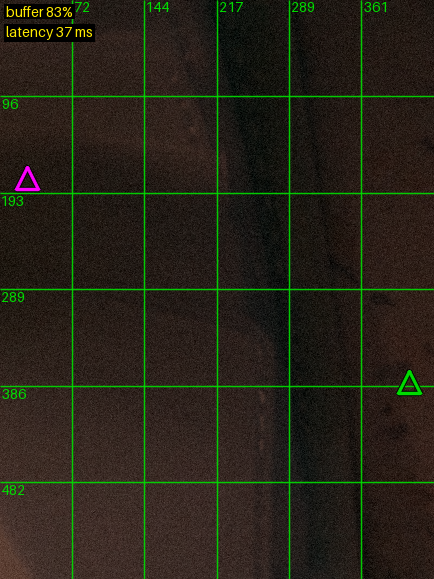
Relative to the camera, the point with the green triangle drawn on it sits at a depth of 3 inches.
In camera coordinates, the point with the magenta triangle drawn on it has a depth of 3 inches.
